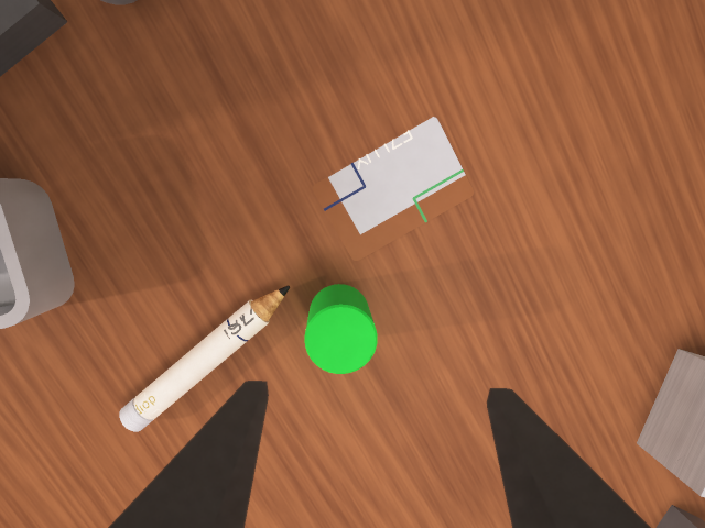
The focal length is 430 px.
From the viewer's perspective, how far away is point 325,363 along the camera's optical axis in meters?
0.227

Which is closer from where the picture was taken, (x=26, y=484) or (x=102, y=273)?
(x=102, y=273)

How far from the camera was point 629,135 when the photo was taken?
267 millimetres

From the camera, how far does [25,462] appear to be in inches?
11.15

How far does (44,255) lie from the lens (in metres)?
0.243

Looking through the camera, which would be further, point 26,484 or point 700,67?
point 26,484

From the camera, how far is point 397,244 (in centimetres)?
27.1

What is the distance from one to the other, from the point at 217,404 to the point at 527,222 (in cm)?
23.1

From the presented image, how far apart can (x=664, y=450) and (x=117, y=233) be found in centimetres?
37.1

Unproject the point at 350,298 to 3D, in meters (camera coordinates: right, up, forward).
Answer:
(-0.001, -0.019, 0.239)

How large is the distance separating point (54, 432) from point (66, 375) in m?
0.041

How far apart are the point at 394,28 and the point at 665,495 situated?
36.8 cm

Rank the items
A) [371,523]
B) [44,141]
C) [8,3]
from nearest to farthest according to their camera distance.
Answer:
[8,3]
[44,141]
[371,523]

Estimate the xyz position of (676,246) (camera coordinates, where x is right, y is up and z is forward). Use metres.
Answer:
(0.210, 0.011, 0.280)

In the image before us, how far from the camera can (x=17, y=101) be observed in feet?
0.811

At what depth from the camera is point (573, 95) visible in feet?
0.858

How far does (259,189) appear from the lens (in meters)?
0.262
